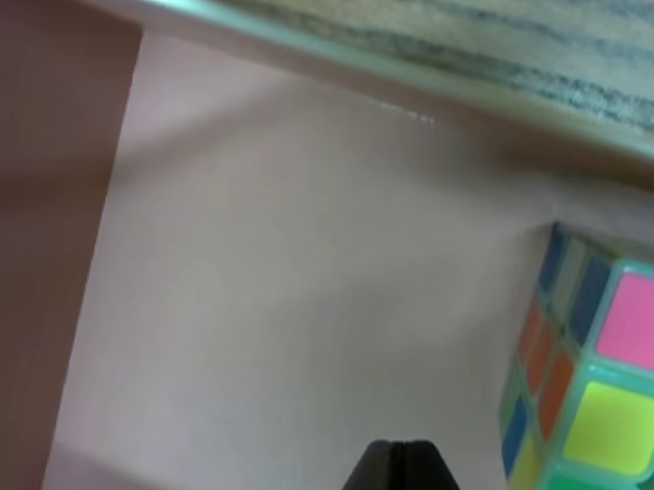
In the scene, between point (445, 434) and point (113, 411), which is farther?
point (113, 411)

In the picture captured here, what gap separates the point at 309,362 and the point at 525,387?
0.062 m

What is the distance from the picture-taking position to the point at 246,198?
0.536 feet

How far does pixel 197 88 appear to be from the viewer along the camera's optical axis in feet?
0.531

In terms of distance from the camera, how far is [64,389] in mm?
184

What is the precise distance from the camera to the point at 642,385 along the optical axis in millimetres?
94

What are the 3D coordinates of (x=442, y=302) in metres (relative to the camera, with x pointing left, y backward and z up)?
(-0.031, -0.156, -0.015)

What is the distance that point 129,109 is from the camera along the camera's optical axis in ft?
0.547

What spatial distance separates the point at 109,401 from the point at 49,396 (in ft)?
0.052

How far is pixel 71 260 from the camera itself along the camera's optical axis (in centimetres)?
16.5

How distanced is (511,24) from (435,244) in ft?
0.191

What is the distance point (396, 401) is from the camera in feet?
0.533

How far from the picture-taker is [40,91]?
0.131 metres

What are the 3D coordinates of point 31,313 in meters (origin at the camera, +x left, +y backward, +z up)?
(0.072, -0.154, -0.017)

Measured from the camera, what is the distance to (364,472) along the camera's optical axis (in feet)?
0.259

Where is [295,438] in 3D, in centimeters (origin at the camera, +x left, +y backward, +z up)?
(0.9, -17.1, -5.6)

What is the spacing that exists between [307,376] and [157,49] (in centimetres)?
9.7

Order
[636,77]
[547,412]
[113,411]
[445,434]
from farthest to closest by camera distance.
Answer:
1. [113,411]
2. [445,434]
3. [636,77]
4. [547,412]

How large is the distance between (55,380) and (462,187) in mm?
128

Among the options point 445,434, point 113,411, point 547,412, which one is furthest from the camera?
point 113,411

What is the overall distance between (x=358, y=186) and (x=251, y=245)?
0.034 m

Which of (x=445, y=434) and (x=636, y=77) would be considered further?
(x=445, y=434)

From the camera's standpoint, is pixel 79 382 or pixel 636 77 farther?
pixel 79 382
